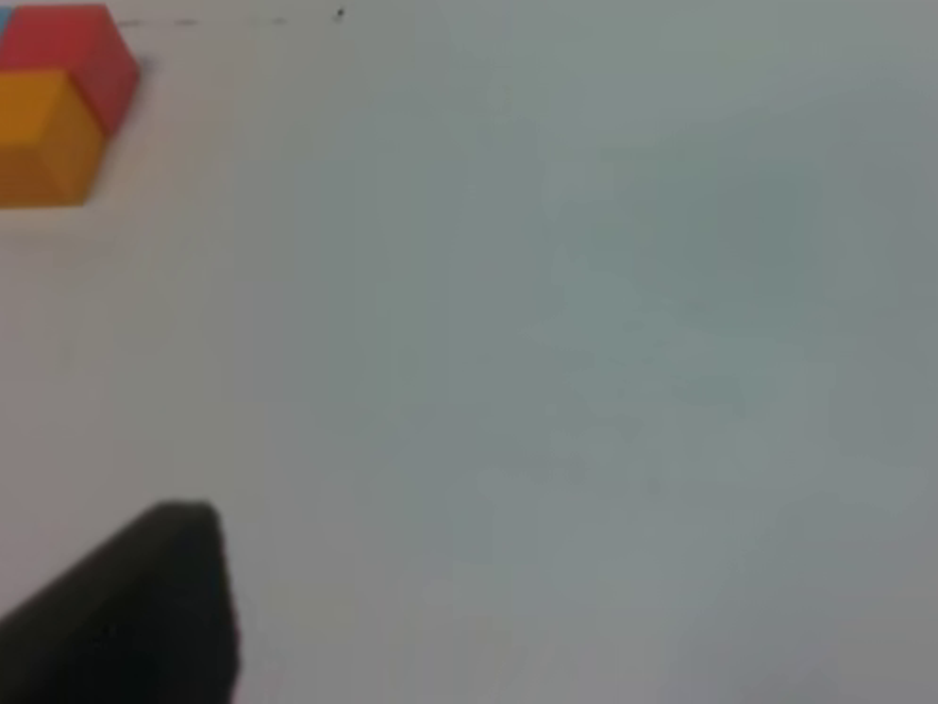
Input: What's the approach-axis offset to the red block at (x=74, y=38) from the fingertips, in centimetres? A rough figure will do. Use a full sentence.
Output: The remaining forward travel before the fingers are even with the red block at (x=74, y=38) is 37 centimetres.
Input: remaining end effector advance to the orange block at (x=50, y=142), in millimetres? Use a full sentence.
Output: To be level with the orange block at (x=50, y=142), the gripper must still advance 327 millimetres.
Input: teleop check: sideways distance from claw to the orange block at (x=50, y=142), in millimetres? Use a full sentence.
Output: The sideways correction needed to align the end effector with the orange block at (x=50, y=142) is 200 millimetres left.
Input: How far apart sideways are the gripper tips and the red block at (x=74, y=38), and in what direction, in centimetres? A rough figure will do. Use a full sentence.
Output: The arm's lateral step to align the jaws with the red block at (x=74, y=38) is 20 centimetres left.
